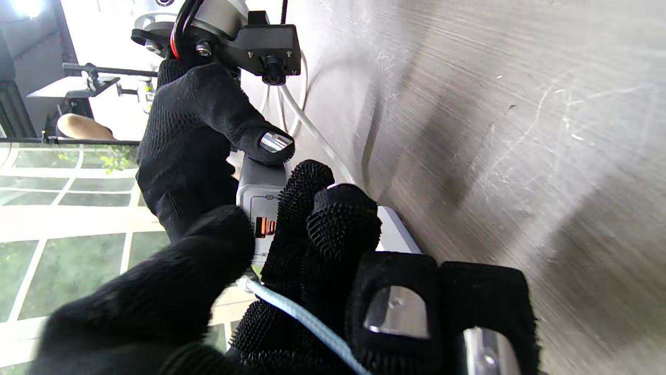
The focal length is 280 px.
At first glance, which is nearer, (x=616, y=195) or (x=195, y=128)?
(x=616, y=195)

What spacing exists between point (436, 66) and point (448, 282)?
0.433ft

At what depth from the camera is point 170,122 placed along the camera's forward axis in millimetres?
171

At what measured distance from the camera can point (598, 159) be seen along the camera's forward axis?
0.093 meters

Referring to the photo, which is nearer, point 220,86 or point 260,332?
point 260,332

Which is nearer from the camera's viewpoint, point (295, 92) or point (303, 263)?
point (303, 263)

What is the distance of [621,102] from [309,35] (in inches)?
11.89

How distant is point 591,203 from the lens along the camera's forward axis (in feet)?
0.310

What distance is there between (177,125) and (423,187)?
15.2 cm

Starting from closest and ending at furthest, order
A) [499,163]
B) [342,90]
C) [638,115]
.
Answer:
[638,115] → [499,163] → [342,90]

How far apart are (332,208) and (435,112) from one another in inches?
4.33

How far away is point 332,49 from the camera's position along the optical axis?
0.272 metres

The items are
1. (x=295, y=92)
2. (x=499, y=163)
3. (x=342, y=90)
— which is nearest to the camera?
(x=499, y=163)

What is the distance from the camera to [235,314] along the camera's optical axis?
59.6cm

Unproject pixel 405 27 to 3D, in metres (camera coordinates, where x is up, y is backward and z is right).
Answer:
(0.107, -0.176, 0.050)

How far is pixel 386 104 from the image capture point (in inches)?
7.74

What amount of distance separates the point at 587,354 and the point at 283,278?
0.108 meters

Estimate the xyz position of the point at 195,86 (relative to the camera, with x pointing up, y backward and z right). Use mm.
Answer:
(63, -159, -73)

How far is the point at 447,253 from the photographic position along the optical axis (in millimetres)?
151

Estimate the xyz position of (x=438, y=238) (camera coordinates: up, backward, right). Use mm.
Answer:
(-22, -157, 62)

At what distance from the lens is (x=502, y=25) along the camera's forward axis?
12.0 cm

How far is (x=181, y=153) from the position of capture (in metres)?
0.177

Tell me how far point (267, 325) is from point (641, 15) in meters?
0.145
